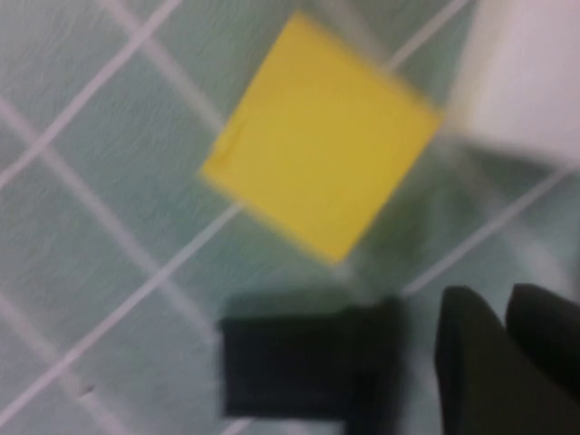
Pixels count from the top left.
Using depth, how far is pixel column 569, row 349 from pixel column 395, row 310? Give it in m. Answer in a sentence.
=> The vector from pixel column 569, row 349 to pixel column 395, row 310 has a length of 0.06 m.
Tell me how far into the scene pixel column 172, row 81 sits, measured from the camera. Give it in m. Answer in a sentence.
=> In this image, the depth of pixel column 172, row 81 is roughly 0.14 m.
Distance from camera: which is greater, pixel column 569, row 349 or pixel column 147, row 134? Answer in a sentence.
=> Of pixel column 569, row 349 and pixel column 147, row 134, the more remote from the camera is pixel column 147, row 134.
How far off is pixel column 531, row 177 from whoever took this picture? Give it in m. Answer in a sentence.
=> The camera sees pixel column 531, row 177 at a depth of 0.14 m.
Less than 0.09 m between the lens and pixel column 196, row 79? Reply YES or NO.
=> NO
Between pixel column 531, row 177 and pixel column 132, row 136, what's the distance? Give it in m. Answer in a sentence.
=> Between pixel column 531, row 177 and pixel column 132, row 136, the distance is 0.10 m.
please estimate depth for pixel column 132, row 136
Give it in m. Answer in a sentence.
=> As far as I can tell, pixel column 132, row 136 is 0.15 m from the camera.
does pixel column 395, row 310 sit further than 0.11 m away from the lens
Reply YES or NO.
=> YES
